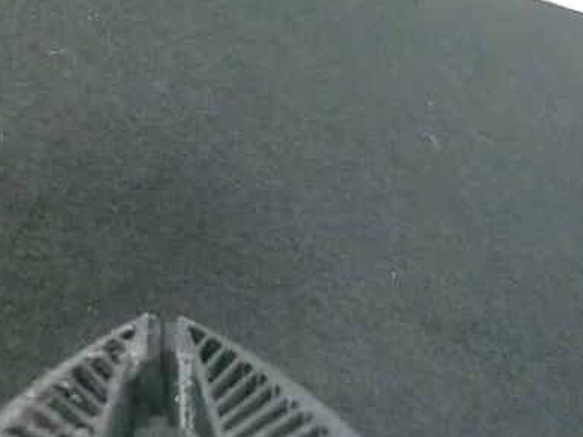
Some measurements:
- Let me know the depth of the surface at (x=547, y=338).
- 284 millimeters.
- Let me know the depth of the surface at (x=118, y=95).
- 291 millimeters.
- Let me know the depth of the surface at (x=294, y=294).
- 255 millimeters.
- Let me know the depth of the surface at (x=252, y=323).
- 241 millimeters.
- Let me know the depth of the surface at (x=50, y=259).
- 229 millimeters.
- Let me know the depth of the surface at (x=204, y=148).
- 288 millimeters.
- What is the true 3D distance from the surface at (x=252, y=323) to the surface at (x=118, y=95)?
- That's roughly 120 millimeters.
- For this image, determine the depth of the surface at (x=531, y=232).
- That's 323 millimeters.
